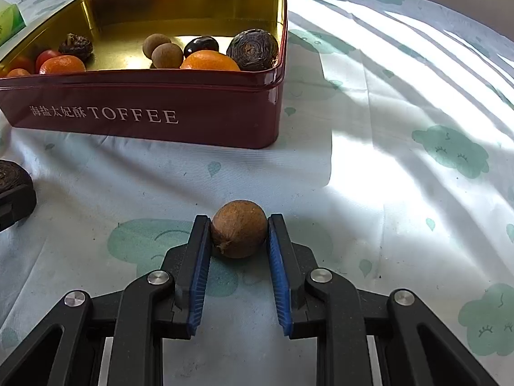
| the small brown longan width across (cm) | 2.3 |
| distance the tin at (149, 117) to the small brown longan at (238, 228) (cm) | 8.4 |
| further back: the tin or the small brown longan | tin |
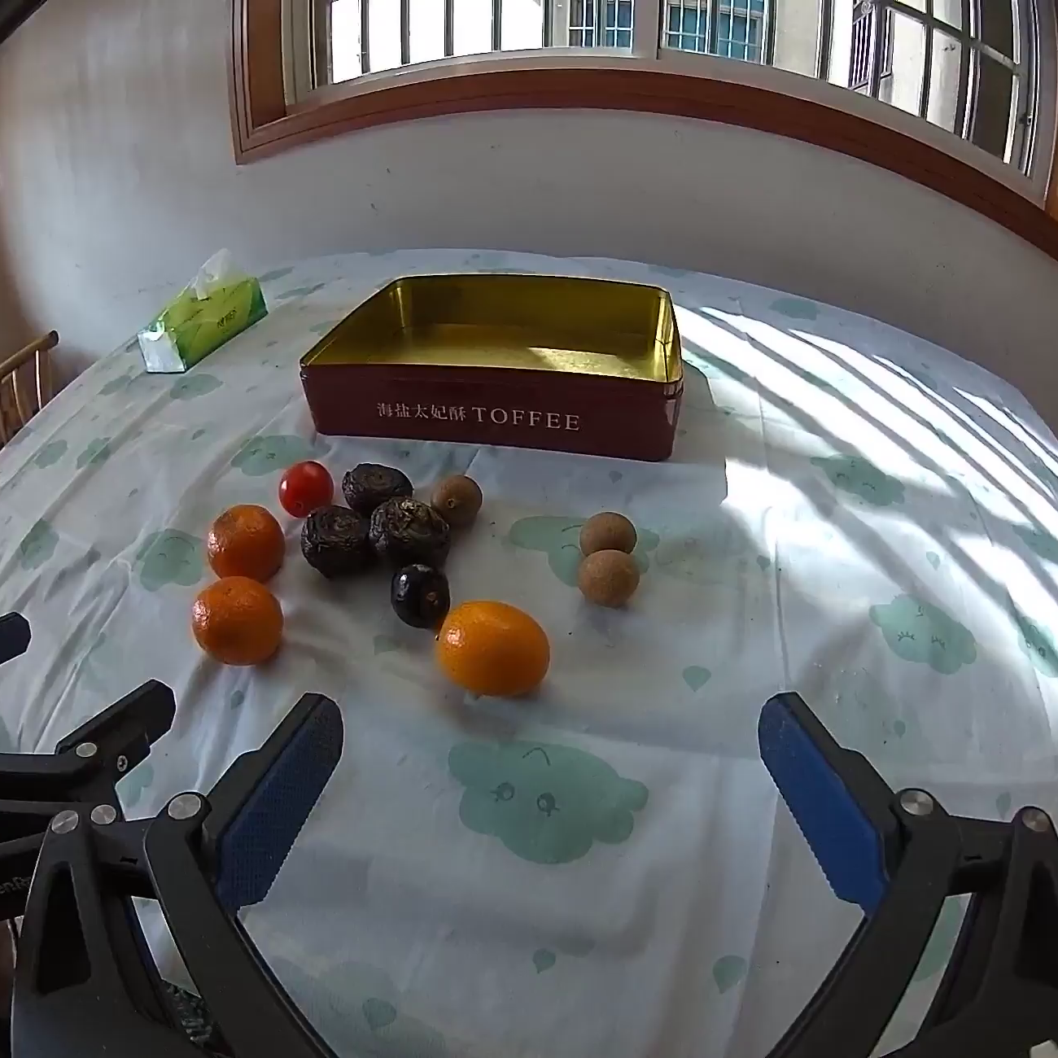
| distance the cloud-print tablecloth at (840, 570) to the orange at (491, 648) (cm) | 18.2 |
| further back: the tissue box or the red toffee tin | tissue box |
